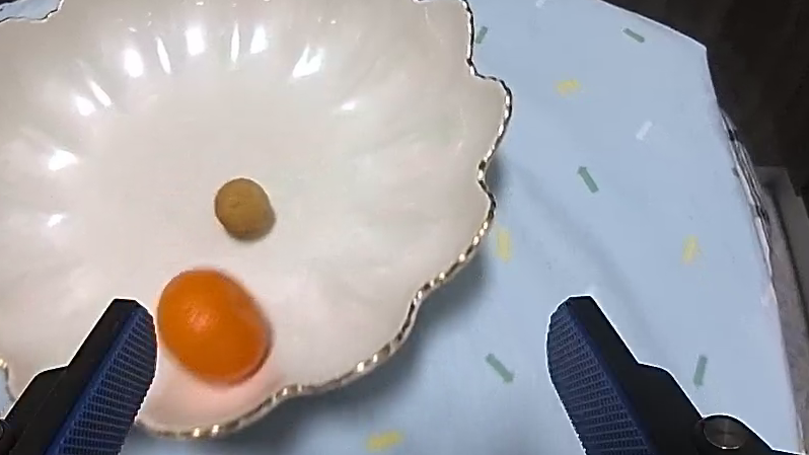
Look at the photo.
Input: Find the true width of the tangerine located at x=209, y=319. Tell me briefly.
Output: roughly 4.9 cm
Input: If I'm looking through this camera, how far away is the tangerine located at x=209, y=319? Tell me briefly.
Output: Approximately 22.7 cm.
Input: How far is the white scalloped bowl from where the picture was taken? Tell me briefly.
Output: Its depth is about 35.5 cm.
